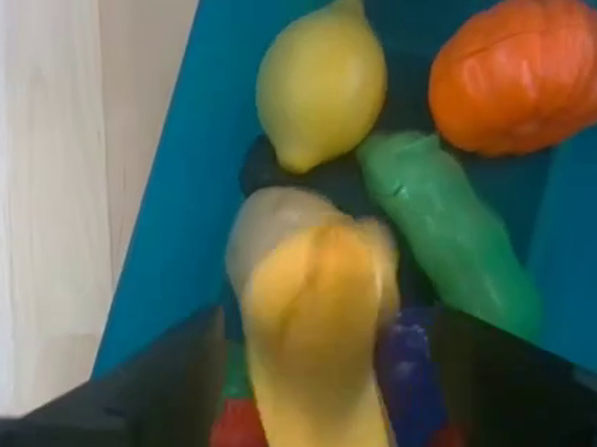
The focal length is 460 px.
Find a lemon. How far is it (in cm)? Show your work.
Location: (321, 85)
Endpoints: (257, 116), (384, 56)
Span in pixels = sqrt((384 - 257)^2 + (116 - 56)^2) = 140 px
Real span ≈ 4.4 cm
Distance = focal length * real span / span in pixels = 460 * 4.4 / 140 = 14.5 cm
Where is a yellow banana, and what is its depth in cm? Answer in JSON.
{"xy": [317, 340], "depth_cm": 10.0}
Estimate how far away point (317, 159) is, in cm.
15.3
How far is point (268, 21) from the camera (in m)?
0.149
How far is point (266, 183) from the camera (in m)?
0.160
